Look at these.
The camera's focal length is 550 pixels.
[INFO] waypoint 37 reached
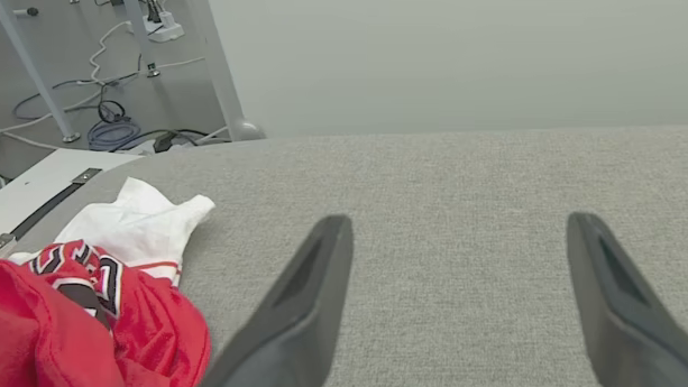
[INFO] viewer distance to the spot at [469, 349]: 0.27 m
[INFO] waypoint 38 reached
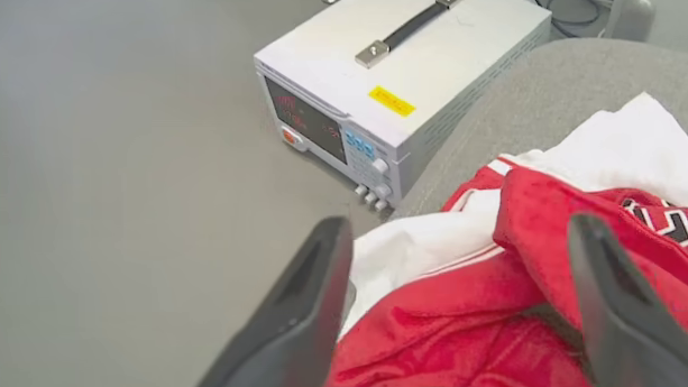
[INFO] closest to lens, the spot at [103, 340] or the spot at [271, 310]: the spot at [271, 310]
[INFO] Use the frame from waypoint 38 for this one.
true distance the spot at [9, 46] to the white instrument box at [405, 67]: 0.83 m
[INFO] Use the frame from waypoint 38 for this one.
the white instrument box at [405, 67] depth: 0.69 m
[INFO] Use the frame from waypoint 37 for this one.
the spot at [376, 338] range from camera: 0.28 m
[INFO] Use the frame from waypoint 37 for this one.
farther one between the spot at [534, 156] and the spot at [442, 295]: the spot at [534, 156]
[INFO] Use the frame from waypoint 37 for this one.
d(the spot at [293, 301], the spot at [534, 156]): 0.35 m
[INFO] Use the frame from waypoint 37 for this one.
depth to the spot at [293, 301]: 0.09 m
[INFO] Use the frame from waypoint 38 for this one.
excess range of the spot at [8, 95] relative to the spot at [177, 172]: 0.16 m
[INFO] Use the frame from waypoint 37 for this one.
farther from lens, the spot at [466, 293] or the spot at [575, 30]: the spot at [575, 30]
